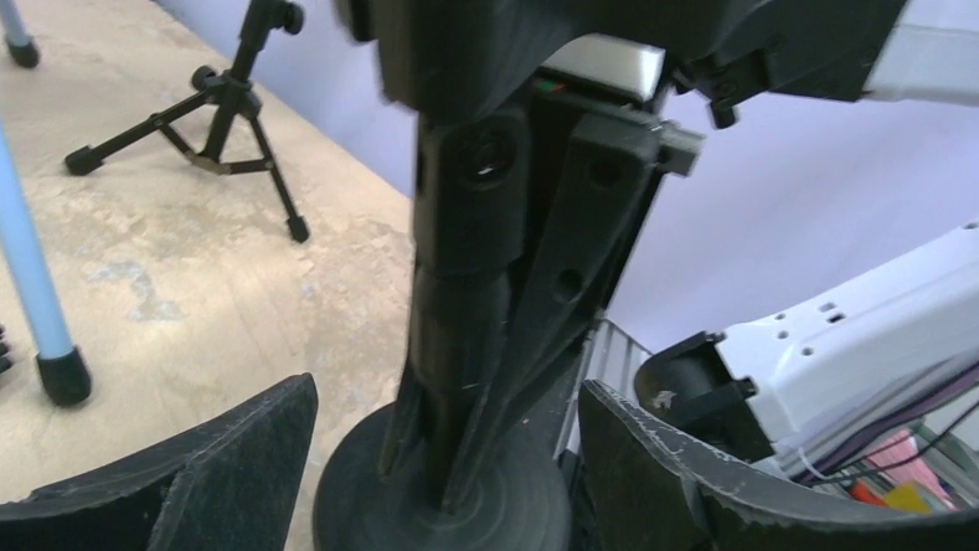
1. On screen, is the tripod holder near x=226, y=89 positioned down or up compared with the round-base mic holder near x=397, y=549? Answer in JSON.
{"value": "up"}
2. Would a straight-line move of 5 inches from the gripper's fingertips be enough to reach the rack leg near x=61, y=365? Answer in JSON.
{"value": false}
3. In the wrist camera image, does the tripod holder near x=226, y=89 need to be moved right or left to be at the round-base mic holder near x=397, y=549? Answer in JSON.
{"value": "right"}
